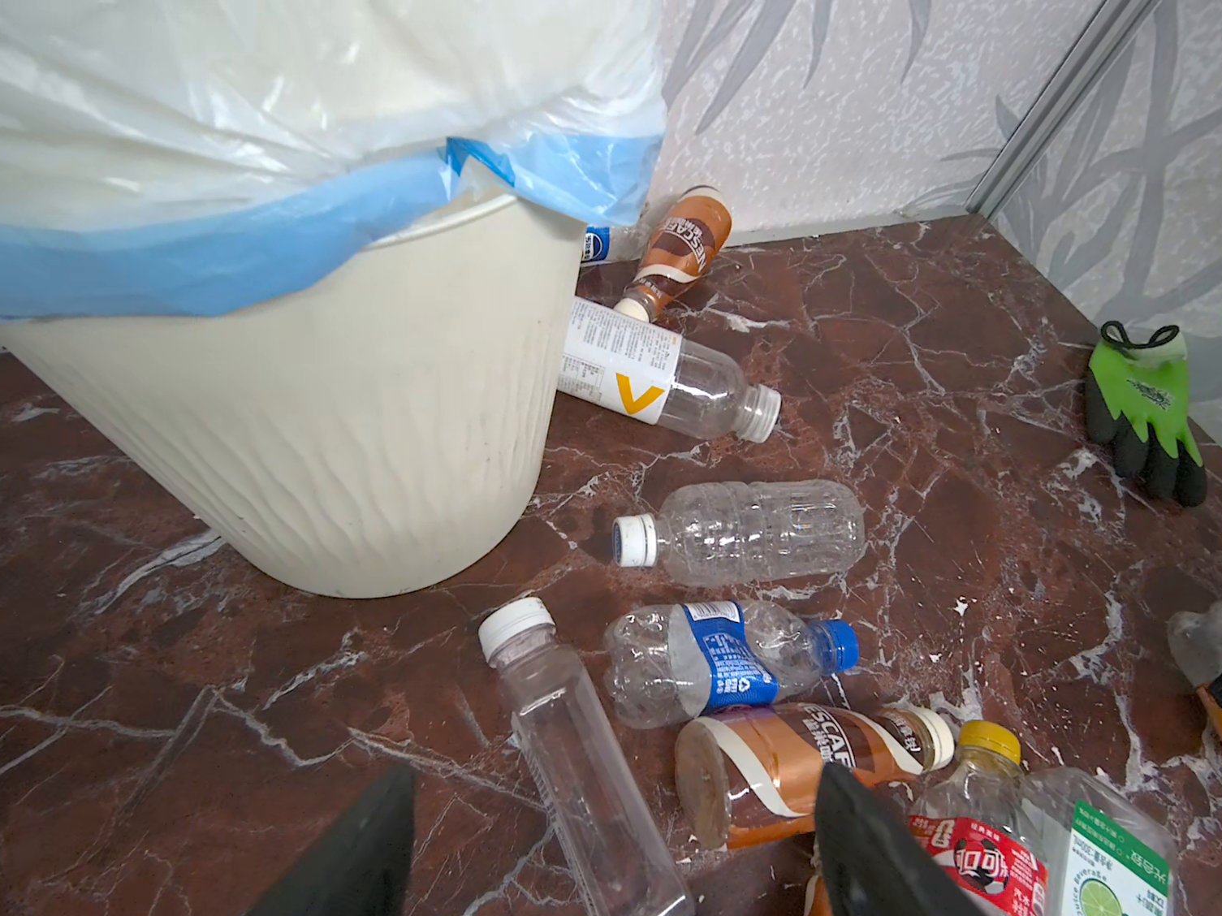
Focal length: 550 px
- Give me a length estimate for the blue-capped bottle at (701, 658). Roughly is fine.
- I'd put the blue-capped bottle at (701, 658) at 16 centimeters.
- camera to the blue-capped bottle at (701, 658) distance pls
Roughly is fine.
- Maybe 31 centimeters.
